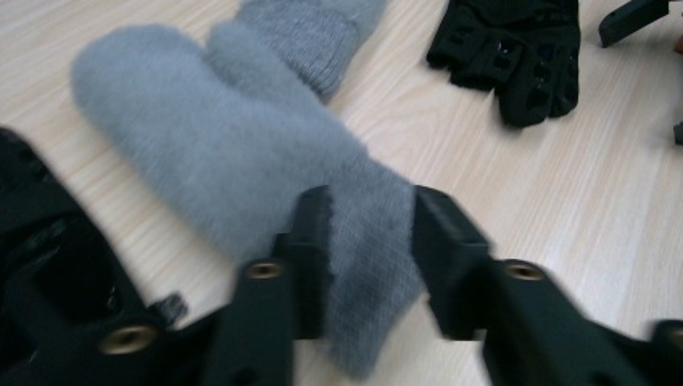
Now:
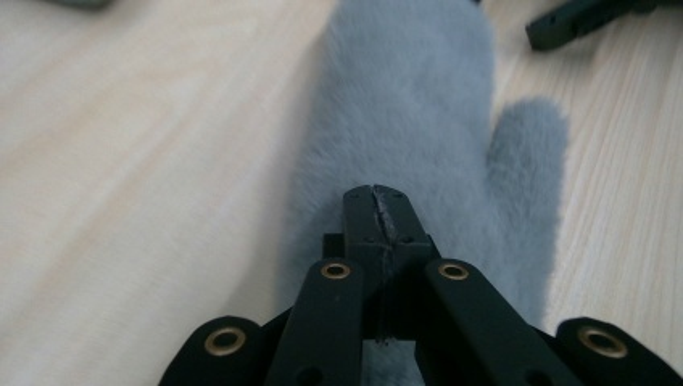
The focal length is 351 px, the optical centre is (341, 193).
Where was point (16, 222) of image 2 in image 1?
hidden
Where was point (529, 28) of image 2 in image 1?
[676, 123]
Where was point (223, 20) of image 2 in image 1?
[405, 110]
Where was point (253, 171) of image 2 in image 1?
hidden
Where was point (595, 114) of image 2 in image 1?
out of view
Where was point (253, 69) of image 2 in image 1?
[435, 151]
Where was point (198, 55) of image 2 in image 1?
[391, 138]
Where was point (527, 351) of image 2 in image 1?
on the gripper
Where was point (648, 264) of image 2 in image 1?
out of view
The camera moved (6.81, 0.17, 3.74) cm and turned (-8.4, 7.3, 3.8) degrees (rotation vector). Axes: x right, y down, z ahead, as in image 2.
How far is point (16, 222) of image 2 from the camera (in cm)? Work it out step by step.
Same point in image 1: hidden, so can't triangulate
Depth ≈ 12.7 cm
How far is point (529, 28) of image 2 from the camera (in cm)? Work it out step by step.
Same point in image 1: (676, 123)
Lens distortion: small
With the camera's turn undone = (676, 123) rotated by (8.4, -7.3, -3.8) degrees = (605, 58)
Shift in x = 605 − 529 = 76 px
Pixels from centre = 605 − 341 = 264 px
Depth = (focal length × move right − pixels from centre × move ahead) ÷ shift = (351 × 6.81 − 264 × 3.74) ÷ 76 = (2390.31 − 987.36) ÷ 76 = 1402.95 ÷ 76 = 18.5 cm
